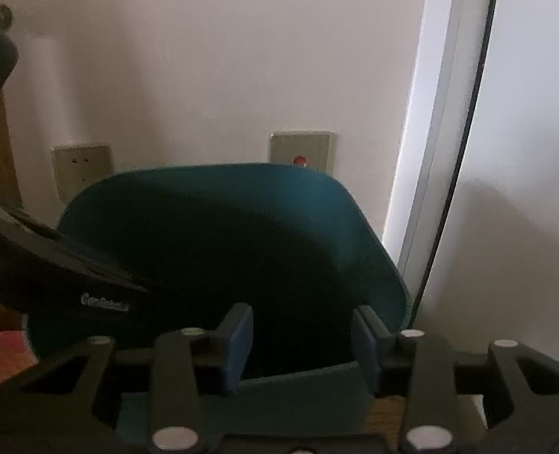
* **pixel of the socket:** column 81, row 162
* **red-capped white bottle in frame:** no
